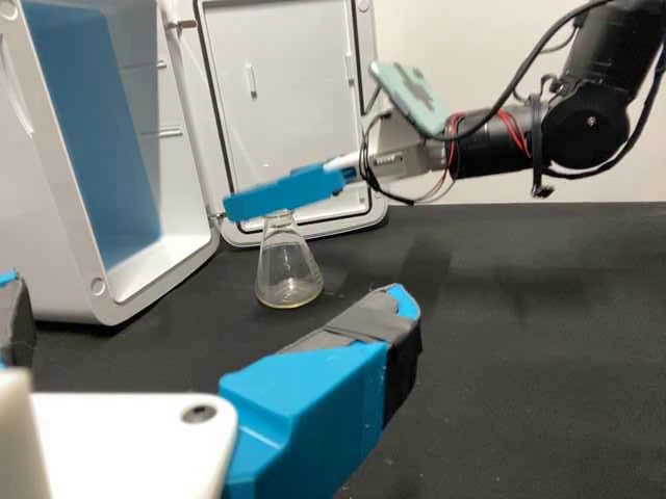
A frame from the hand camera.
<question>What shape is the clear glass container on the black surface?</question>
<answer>It is cone-shaped, with a wide flat base and a narrow neck.</answer>
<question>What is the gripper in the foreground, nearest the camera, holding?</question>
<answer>Nothing</answer>
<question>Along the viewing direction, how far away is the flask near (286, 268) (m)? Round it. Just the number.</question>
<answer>0.52</answer>
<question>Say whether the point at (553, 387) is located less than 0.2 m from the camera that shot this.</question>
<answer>no</answer>
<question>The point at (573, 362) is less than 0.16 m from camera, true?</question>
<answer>no</answer>
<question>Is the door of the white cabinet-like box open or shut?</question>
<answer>Open</answer>
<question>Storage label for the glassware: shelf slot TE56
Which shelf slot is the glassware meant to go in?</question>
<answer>TE56</answer>
